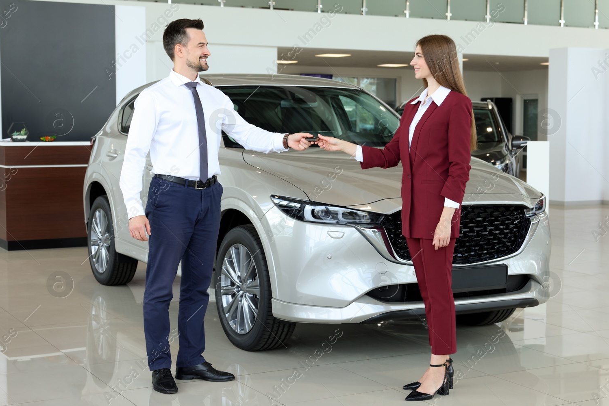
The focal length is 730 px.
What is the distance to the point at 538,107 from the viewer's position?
2401cm

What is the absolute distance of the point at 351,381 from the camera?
11.8 feet

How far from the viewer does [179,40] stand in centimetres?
336

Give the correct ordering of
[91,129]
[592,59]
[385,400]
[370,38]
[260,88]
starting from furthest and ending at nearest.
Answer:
[370,38] > [592,59] > [91,129] > [260,88] > [385,400]

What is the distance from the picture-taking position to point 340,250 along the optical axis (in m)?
3.51

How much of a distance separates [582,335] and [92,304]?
334 centimetres

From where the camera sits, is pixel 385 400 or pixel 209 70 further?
pixel 209 70

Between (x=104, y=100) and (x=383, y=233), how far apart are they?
6.66 metres

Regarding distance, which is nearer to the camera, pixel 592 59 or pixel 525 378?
pixel 525 378

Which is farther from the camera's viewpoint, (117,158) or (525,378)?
(117,158)

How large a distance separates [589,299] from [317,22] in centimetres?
1049

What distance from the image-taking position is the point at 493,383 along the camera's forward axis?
140 inches

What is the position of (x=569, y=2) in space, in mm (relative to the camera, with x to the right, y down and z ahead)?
(6204, -4704, 17131)

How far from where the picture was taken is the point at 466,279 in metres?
3.71

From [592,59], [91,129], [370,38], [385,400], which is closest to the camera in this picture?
[385,400]

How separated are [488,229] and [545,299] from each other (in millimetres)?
592

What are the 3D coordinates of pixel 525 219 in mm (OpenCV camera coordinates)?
(1196, 88, 3952)

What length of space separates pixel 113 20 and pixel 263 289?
6.65m

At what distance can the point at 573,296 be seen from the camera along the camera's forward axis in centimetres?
559

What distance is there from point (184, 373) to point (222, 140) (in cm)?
141

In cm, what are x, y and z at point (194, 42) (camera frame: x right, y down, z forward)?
(-51, -74, 336)

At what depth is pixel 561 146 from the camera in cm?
1280

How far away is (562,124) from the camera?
41.8 ft
